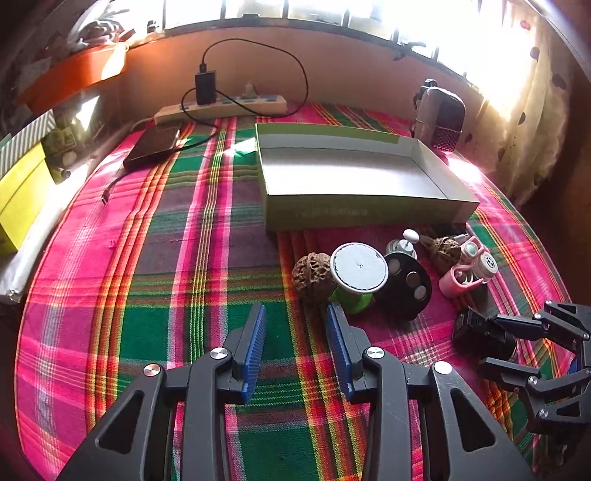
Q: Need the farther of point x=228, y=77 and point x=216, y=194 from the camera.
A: Point x=228, y=77
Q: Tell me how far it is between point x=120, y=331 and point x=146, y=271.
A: ~4.9 centimetres
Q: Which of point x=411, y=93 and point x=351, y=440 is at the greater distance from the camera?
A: Point x=411, y=93
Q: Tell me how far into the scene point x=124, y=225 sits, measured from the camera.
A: ~16.5 centimetres
